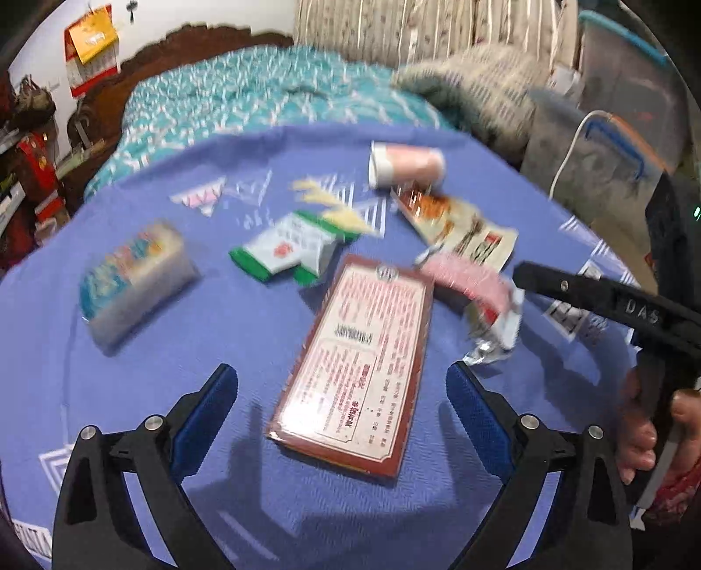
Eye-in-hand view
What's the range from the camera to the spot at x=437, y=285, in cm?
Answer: 18.3 centimetres
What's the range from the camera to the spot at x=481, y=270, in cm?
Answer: 17.2 centimetres
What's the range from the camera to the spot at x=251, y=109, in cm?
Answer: 62.0 centimetres
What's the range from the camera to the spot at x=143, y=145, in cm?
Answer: 44.9 centimetres
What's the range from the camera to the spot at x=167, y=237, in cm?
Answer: 16.9 centimetres
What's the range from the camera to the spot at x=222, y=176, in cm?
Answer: 32.3 centimetres
